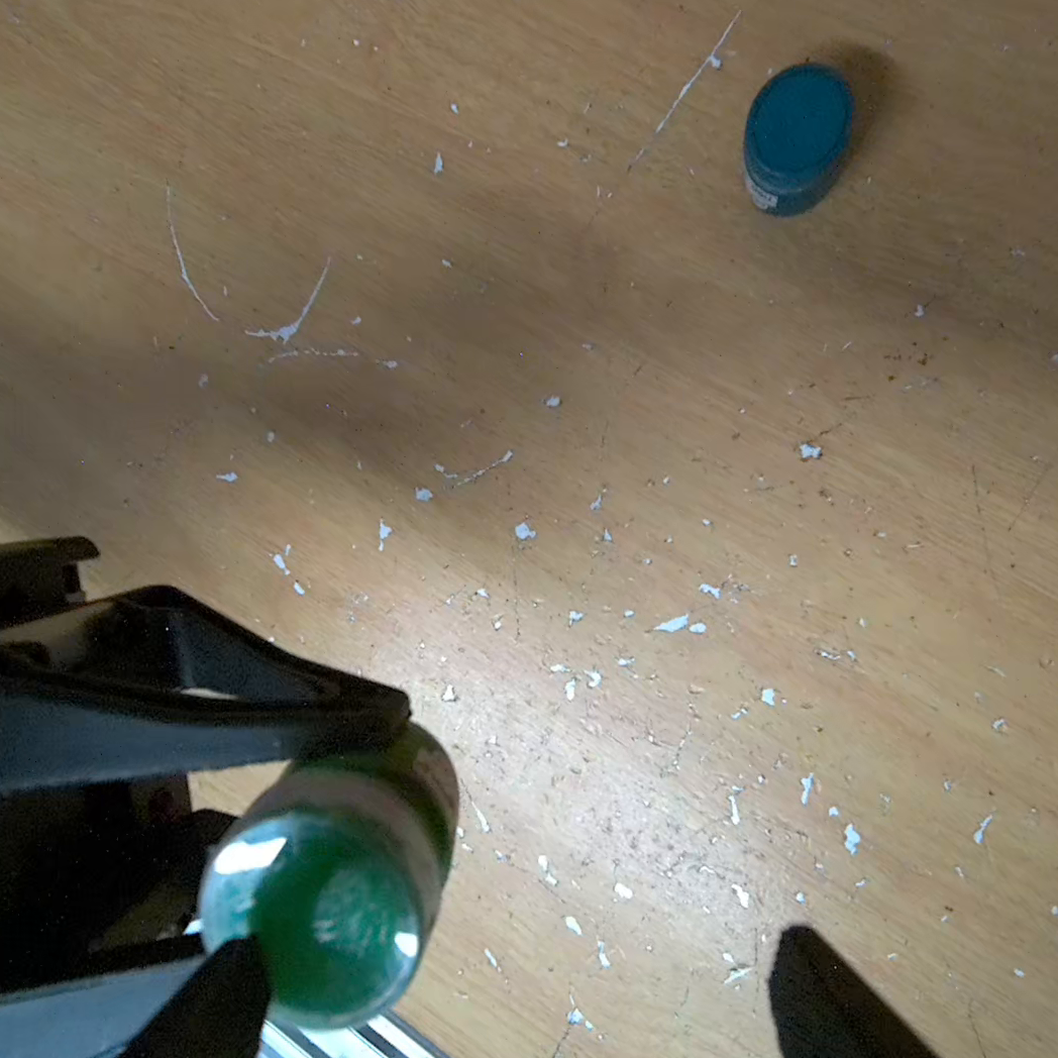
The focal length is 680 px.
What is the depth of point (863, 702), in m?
0.26
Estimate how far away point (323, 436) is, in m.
0.32
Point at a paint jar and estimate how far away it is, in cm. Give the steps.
Position in the image: (795, 127)
Edges: (745, 126), (845, 151)
Apparent span = sqrt((845 - 745)**2 + (151 - 126)**2) = 103 px
Physical span ~ 3.2 cm
Distance from the camera = focal length * physical span / apparent span = 680 * 3.2 / 103 = 21.1 cm
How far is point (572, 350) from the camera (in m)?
0.28
